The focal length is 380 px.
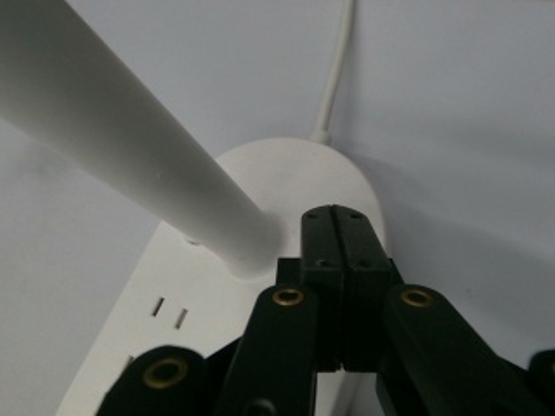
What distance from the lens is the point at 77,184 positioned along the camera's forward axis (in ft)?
0.795

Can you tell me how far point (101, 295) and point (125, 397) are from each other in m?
0.165

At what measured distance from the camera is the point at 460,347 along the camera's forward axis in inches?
2.24

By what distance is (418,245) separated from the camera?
152mm

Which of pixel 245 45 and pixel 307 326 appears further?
pixel 245 45

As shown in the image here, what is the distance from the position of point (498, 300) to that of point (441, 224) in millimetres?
35

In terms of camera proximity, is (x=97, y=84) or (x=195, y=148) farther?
(x=195, y=148)

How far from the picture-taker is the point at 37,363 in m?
0.198

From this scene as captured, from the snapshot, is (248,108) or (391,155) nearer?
(391,155)

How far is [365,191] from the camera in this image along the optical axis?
137 mm

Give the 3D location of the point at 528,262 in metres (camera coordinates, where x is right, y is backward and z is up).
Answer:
(0.092, -0.134, -0.020)

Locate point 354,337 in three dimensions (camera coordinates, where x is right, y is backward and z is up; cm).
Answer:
(1.6, -7.7, -2.7)

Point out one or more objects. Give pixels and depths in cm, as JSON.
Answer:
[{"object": "slanted stem", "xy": [99, 122], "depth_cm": 7.0}]

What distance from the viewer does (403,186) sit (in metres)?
0.164

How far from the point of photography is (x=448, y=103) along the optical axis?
172 mm

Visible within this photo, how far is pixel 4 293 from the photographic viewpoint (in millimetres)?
228

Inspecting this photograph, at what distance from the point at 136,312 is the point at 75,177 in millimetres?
133
